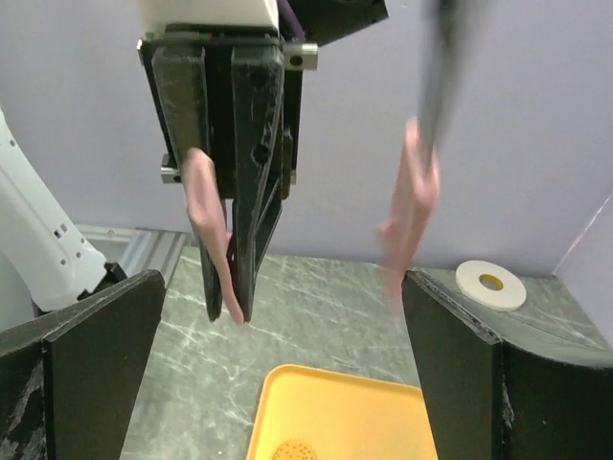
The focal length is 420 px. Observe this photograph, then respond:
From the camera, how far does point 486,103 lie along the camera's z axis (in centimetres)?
62.4

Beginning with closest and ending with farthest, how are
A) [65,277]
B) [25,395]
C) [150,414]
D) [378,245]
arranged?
1. [25,395]
2. [65,277]
3. [150,414]
4. [378,245]

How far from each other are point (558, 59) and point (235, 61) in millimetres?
600

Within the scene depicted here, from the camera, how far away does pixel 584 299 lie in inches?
29.23

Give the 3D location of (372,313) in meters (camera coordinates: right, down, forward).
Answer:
(0.103, 0.132, 0.656)

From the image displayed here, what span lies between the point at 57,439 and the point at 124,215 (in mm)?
711

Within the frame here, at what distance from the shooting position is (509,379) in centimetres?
7.8

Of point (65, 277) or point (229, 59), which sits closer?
point (229, 59)

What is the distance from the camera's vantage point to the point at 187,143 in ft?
0.61

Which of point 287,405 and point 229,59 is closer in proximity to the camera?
point 229,59

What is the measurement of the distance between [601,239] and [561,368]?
810 millimetres

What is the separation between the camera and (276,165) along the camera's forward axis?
219mm

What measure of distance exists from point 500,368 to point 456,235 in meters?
0.72

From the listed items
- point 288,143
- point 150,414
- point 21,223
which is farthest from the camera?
point 150,414

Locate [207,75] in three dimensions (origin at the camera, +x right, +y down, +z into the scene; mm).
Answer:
(-42, -66, 175)

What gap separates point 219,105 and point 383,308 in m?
0.55

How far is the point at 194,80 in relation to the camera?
0.560 ft

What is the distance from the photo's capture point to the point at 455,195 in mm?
717

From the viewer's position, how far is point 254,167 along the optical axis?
18.9 centimetres

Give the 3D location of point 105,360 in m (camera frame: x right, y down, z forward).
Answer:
(-0.049, 0.032, 0.100)

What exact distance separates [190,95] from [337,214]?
560 millimetres

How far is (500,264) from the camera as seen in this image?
2.649 feet

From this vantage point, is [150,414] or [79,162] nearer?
[150,414]
